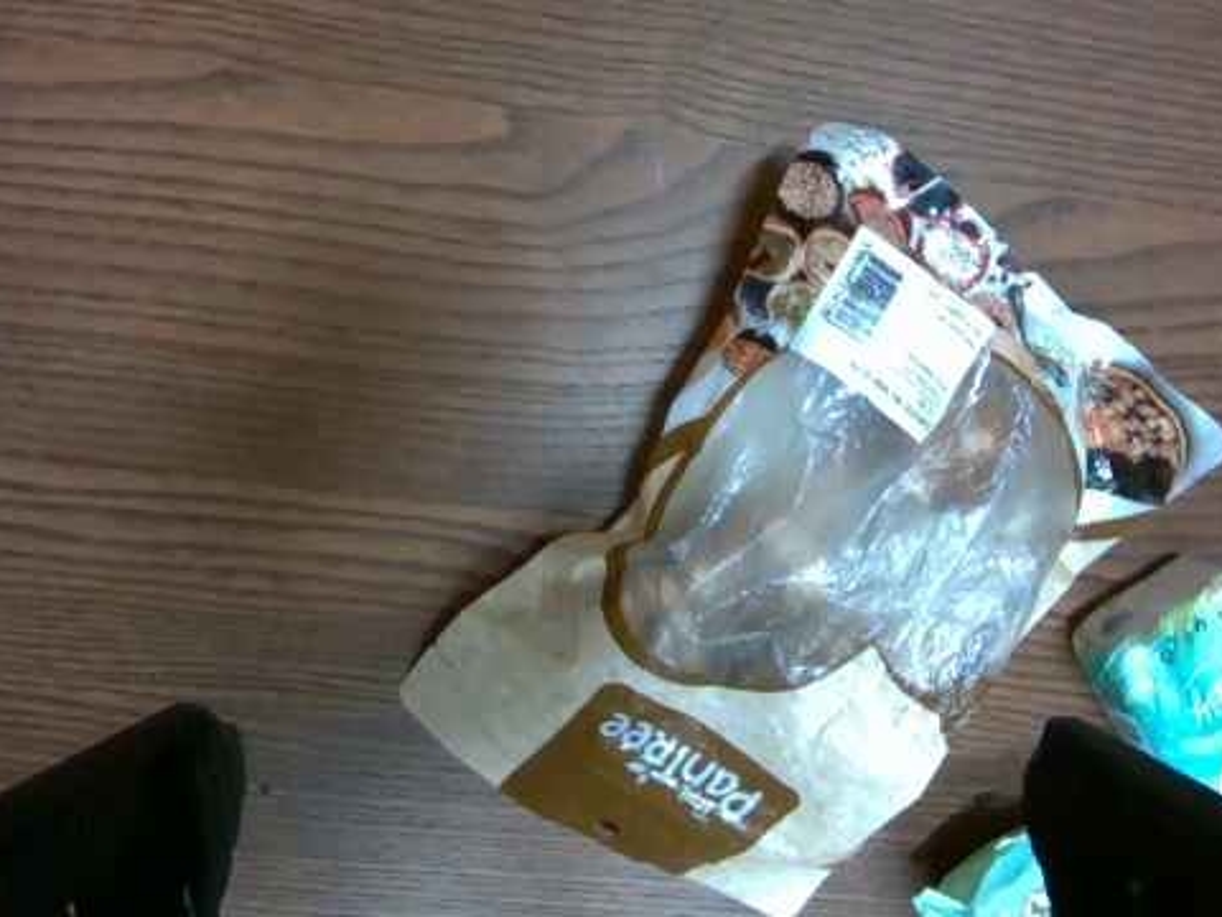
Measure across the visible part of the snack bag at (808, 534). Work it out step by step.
Physical size ~ 21.3 cm
Edge pixels: (557, 820), (1036, 275)
Apparent size = sqrt((1036 - 557)**2 + (820 - 275)**2) = 726 px
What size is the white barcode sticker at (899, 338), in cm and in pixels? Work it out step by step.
Physical size ~ 4.6 cm
Edge pixels: (825, 284), (959, 382)
Apparent size = sqrt((959 - 825)**2 + (382 - 284)**2) = 166 px
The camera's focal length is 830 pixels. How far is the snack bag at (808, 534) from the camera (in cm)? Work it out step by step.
Distance = focal length * physical size / apparent size = 830 * 21.3 / 726 = 24.4 cm
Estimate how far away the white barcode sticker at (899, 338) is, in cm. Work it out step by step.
Distance = focal length * physical size / apparent size = 830 * 4.6 / 166 = 23.0 cm
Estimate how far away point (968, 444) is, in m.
0.228
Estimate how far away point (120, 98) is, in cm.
24.1
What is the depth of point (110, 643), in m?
0.252
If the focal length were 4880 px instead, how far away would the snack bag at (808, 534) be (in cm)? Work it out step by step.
Distance = focal length * physical size / apparent size = 4880 * 21.3 / 726 = 143.2 cm
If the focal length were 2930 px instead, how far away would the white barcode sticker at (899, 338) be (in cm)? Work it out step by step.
Distance = focal length * physical size / apparent size = 2930 * 4.6 / 166 = 81.2 cm
